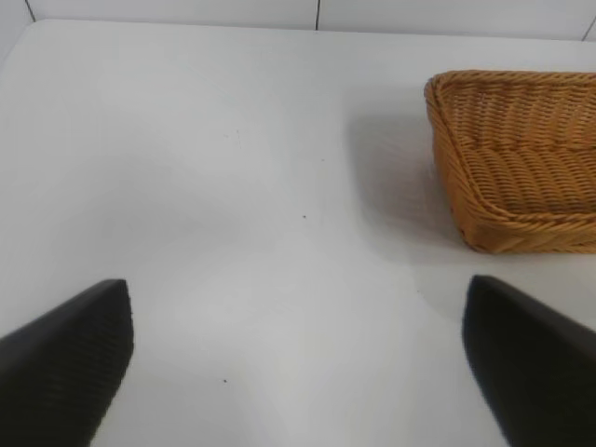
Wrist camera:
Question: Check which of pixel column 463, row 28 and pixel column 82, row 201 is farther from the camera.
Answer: pixel column 463, row 28

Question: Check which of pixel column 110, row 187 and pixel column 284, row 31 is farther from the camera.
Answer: pixel column 284, row 31

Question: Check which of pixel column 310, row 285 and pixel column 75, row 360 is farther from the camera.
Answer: pixel column 310, row 285

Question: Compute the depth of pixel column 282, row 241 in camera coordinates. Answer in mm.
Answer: 437

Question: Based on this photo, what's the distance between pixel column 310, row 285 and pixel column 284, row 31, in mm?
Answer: 404

